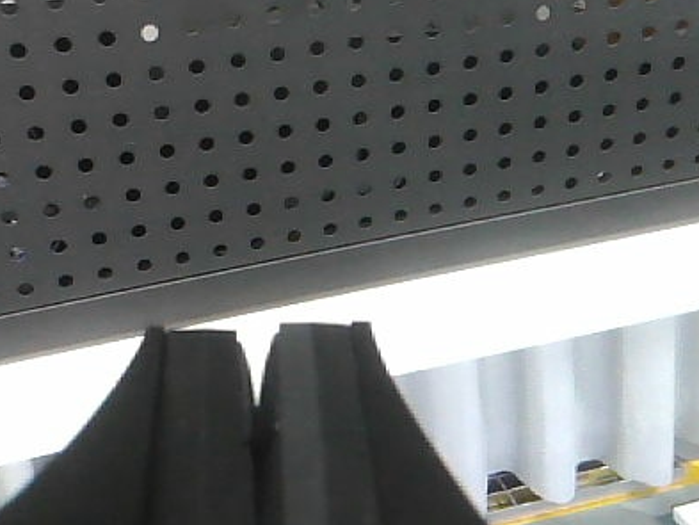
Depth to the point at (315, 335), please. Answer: The point at (315, 335) lies at roughly 109 millimeters from the camera.
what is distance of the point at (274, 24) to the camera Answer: In this image, the depth of the point at (274, 24) is roughly 328 millimeters.
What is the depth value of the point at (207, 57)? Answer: The point at (207, 57) lies at roughly 325 millimeters from the camera.
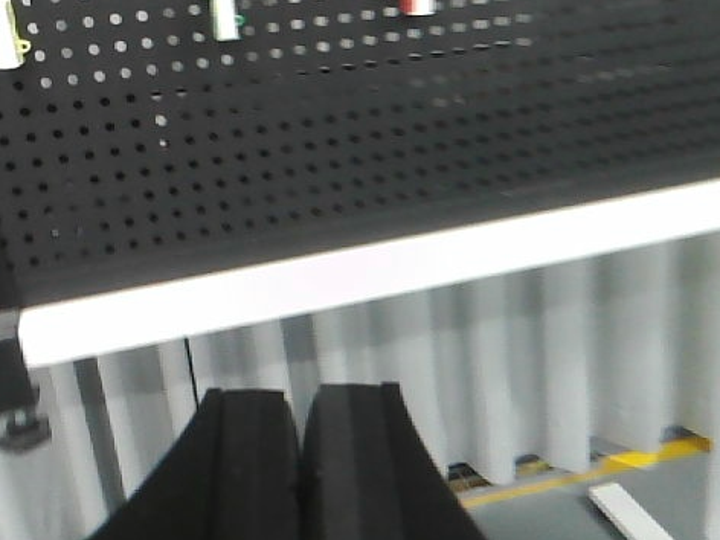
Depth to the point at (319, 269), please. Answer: The point at (319, 269) lies at roughly 537 millimeters from the camera.
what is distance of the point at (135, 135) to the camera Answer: In this image, the depth of the point at (135, 135) is roughly 473 millimeters.
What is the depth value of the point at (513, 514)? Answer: The point at (513, 514) lies at roughly 1528 millimeters from the camera.
